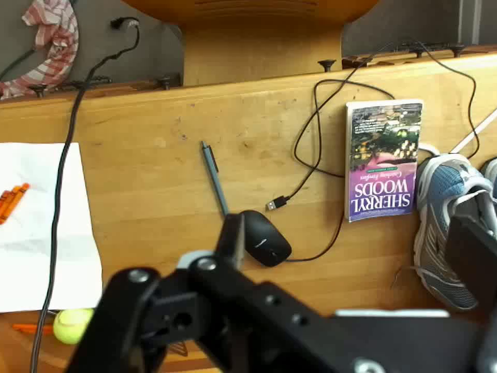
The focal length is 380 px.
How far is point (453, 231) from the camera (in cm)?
15.5
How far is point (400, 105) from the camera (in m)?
0.51
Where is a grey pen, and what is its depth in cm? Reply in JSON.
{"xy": [208, 153], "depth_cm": 55.3}
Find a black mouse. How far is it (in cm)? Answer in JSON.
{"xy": [267, 246], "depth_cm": 58.7}
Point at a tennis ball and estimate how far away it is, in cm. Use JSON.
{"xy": [70, 323], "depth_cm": 59.9}
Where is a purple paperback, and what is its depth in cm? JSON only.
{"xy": [383, 120], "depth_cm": 51.4}
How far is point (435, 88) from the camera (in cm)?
53.9
